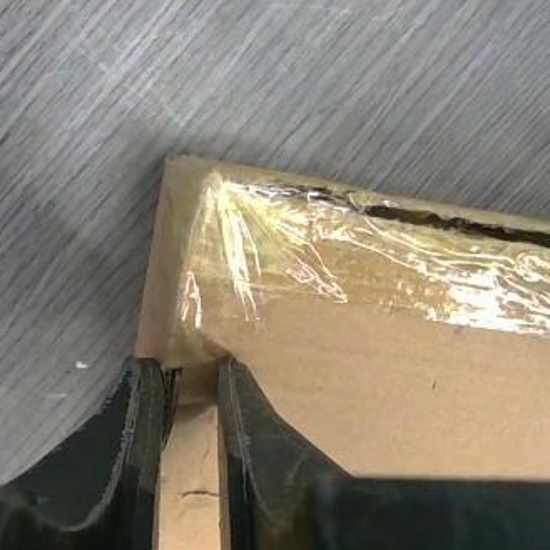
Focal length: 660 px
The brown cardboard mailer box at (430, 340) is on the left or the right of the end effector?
Right, I think.
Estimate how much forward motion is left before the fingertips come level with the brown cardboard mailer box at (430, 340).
Roughly 0.5 inches ahead of the tips.
